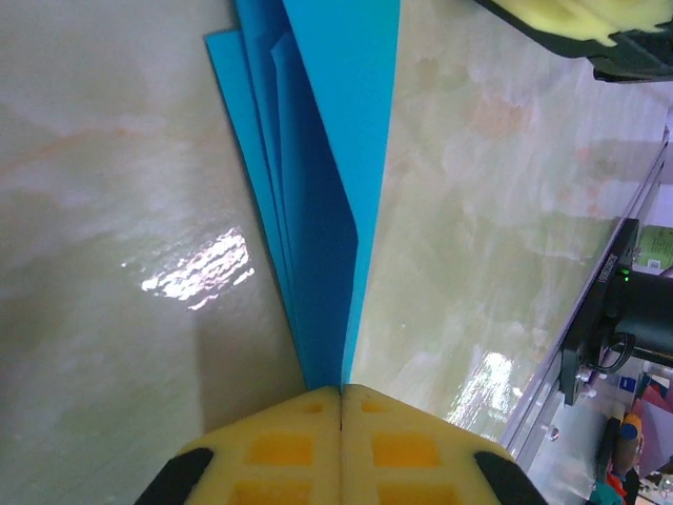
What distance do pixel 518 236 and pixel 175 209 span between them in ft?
0.501

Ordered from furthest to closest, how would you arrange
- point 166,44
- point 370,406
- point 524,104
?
point 524,104 → point 370,406 → point 166,44

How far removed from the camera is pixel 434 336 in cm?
13.4

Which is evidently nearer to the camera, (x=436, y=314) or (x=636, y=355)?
(x=436, y=314)

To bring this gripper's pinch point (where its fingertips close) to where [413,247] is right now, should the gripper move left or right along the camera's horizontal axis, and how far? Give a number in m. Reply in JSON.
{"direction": "right", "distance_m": 0.020}

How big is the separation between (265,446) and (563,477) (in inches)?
18.20

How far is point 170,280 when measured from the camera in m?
0.062

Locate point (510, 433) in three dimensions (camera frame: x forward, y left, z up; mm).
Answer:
(233, -99, -103)

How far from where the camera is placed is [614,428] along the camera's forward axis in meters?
0.613

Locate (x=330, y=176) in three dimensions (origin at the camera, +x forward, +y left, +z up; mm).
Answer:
(78, 1, 14)

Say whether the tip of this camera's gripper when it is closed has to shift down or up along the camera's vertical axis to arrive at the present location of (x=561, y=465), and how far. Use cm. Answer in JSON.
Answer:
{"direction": "down", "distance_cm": 17.2}

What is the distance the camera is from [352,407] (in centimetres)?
7.8

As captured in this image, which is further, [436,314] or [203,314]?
[436,314]

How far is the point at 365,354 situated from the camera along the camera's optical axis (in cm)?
10.5

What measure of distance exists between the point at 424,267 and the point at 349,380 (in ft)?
0.133

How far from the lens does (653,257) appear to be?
0.475m

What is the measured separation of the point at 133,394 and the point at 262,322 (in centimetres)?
2.4

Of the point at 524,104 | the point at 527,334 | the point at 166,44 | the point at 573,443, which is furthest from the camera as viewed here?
the point at 573,443

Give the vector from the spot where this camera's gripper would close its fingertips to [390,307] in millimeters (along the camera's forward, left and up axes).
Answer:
(15, -13, 15)

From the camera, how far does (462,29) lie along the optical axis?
10.9cm

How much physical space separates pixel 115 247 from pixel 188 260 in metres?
0.011

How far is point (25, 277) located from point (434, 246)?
3.86 inches

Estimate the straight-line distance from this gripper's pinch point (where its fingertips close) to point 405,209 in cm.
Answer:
4.5

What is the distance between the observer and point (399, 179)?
101 millimetres

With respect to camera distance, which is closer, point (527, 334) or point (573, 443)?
point (527, 334)

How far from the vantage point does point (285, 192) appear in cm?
7.2

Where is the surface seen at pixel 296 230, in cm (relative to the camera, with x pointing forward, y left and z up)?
(7.7, 0.7, 0.4)
